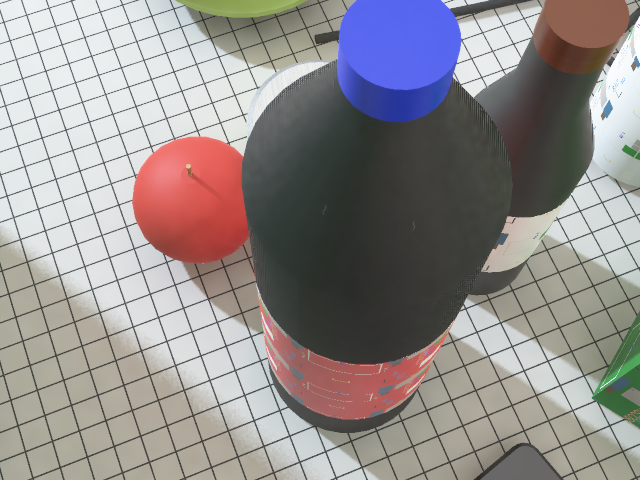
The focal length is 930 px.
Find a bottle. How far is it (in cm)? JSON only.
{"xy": [371, 214], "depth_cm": 26.1}
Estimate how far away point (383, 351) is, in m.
0.34
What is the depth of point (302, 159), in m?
0.27
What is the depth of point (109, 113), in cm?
56.9
